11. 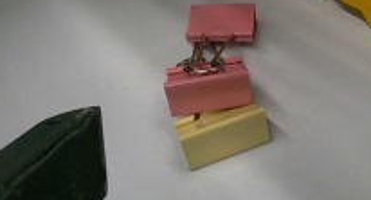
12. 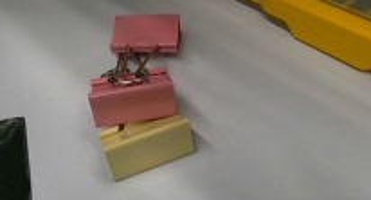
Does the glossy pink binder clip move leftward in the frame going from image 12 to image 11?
No.
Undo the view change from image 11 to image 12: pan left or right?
Left.
